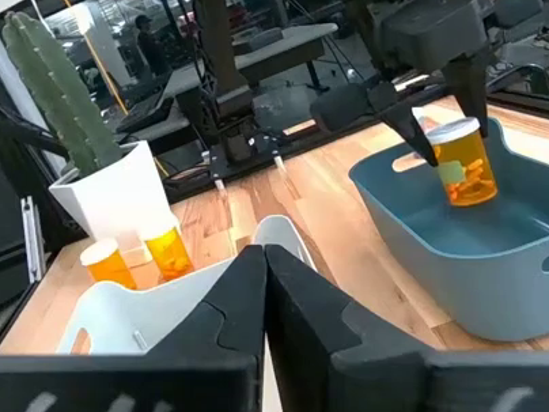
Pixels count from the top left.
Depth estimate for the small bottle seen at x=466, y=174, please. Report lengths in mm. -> Roughly 373 mm from the viewpoint.
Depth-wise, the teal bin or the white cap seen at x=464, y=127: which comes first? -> The teal bin.
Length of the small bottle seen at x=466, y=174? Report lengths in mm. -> I make the small bottle seen at x=466, y=174 about 75 mm.
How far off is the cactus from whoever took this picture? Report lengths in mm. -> The depth is 567 mm.
